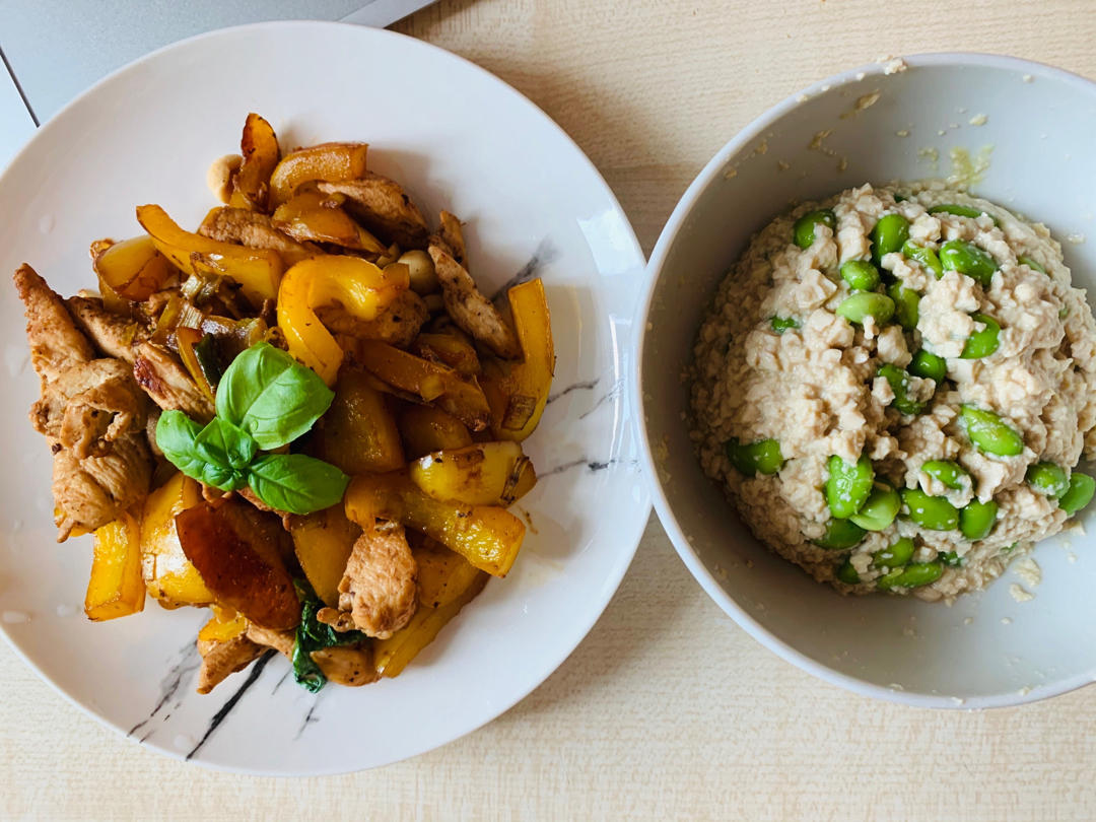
Along its longest axis, the green edamame bean at 911,575 measures two centimetres.
The yellow bell pepper slice at 528,373 lies at roughly thirty-nine centimetres from the camera.
Along its longest axis, the browned chicken piece at 84,414 measures nine centimetres.
To fit around the green basil sprig at 257,426, the fingers should spread six centimetres.
The browned chicken piece at 84,414 measures four centimetres across.
